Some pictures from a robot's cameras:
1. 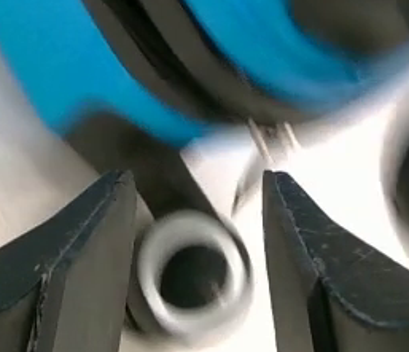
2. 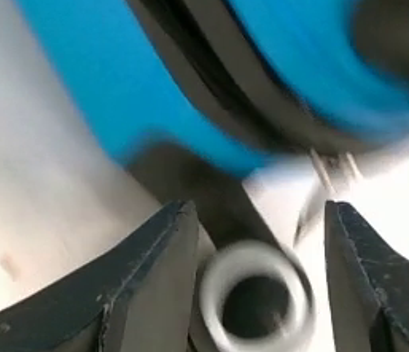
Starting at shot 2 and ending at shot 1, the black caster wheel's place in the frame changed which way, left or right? left
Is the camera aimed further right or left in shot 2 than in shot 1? left
